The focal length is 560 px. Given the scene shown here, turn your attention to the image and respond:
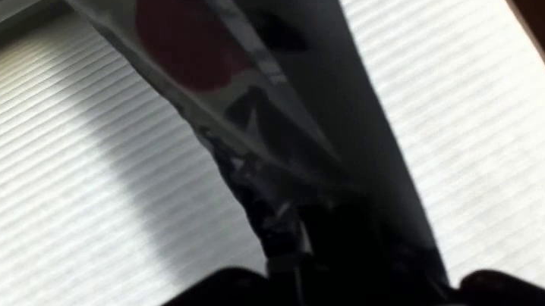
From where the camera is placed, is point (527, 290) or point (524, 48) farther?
point (524, 48)

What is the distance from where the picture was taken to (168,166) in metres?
0.867

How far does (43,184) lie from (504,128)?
71.1 cm

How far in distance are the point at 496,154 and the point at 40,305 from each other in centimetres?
73.5

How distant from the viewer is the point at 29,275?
84.4 cm

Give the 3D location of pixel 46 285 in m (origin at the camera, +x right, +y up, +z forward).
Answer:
(-0.357, -0.210, 0.844)

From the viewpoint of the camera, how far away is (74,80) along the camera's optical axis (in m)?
0.877

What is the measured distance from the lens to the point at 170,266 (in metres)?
0.853

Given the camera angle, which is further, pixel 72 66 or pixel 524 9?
pixel 72 66

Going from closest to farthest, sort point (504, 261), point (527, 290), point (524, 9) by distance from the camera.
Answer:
point (527, 290)
point (524, 9)
point (504, 261)

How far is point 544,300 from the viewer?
0.119 m

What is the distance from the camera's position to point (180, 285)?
851mm

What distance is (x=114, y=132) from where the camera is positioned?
2.855ft

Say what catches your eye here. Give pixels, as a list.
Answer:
- window blind (98, 210)
- scarf (220, 35)

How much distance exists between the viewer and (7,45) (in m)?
0.879

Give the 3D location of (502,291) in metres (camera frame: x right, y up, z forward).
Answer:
(0.048, -0.029, 0.120)

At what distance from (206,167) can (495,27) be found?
1.578ft

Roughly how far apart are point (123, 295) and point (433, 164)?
0.513 meters
